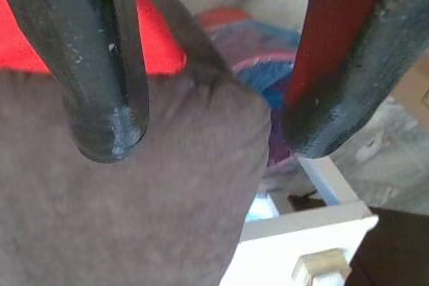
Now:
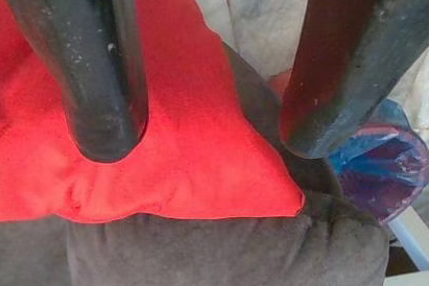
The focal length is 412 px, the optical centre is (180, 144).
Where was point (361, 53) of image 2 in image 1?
on the gripper
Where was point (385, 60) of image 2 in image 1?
on the gripper
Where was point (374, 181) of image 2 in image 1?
hidden
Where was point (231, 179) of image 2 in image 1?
hidden
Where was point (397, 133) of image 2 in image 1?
hidden
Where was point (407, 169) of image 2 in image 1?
hidden
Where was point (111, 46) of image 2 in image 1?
on the gripper
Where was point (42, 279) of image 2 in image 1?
out of view
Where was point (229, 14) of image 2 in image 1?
out of view
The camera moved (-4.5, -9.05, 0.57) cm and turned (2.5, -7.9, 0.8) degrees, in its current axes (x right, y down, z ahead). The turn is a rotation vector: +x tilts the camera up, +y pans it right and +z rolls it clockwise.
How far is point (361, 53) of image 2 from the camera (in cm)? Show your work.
Match in image 1: it moves with the camera, so can't triangulate
Depth ≈ 6.5 cm
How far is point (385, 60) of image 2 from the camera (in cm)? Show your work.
Match in image 1: it moves with the camera, so can't triangulate
Depth ≈ 6.4 cm
